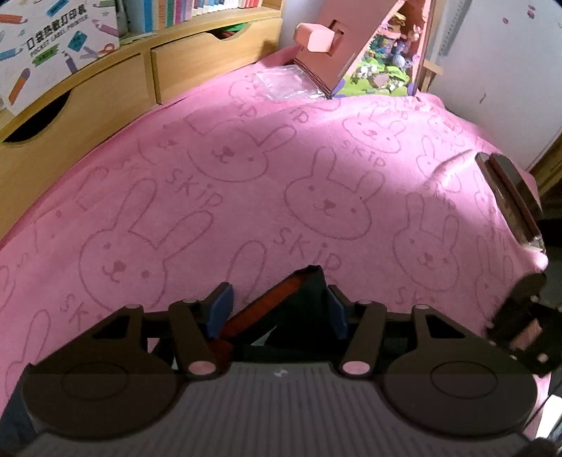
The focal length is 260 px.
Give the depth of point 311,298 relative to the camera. 14.9 centimetres
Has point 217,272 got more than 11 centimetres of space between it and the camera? yes
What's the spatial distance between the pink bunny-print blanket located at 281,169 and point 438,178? 19.0 centimetres
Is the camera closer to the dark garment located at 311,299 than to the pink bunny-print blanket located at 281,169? yes
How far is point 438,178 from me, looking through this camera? 26.9 centimetres
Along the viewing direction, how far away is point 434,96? 39.5 centimetres
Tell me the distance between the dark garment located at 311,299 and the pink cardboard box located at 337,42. 31.5 centimetres
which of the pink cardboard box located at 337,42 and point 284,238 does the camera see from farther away the pink cardboard box located at 337,42
